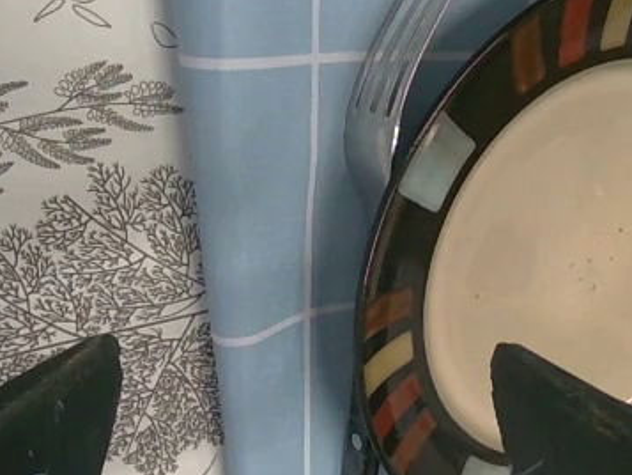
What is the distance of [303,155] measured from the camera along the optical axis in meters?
0.217

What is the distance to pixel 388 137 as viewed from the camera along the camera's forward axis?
0.209 metres

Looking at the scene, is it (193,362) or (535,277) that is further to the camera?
(535,277)

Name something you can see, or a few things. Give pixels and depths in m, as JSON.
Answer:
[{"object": "striped plate", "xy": [590, 213], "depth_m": 0.263}]

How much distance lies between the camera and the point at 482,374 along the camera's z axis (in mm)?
262

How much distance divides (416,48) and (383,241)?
0.193ft

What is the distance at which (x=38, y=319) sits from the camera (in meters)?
0.200

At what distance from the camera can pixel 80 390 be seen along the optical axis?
12.4 cm

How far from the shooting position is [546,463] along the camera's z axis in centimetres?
11.4

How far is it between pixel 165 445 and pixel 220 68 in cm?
12.5

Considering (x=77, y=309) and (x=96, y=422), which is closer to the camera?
(x=96, y=422)

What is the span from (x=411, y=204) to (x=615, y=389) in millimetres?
150

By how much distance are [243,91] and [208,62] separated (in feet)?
0.046

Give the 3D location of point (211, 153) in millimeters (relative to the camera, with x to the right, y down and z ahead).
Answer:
(-29, -23, 196)

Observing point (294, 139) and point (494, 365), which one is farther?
point (294, 139)

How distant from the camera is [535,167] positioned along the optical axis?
245 millimetres

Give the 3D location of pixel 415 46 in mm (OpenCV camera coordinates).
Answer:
(30, -57, 213)

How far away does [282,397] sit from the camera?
0.238 metres
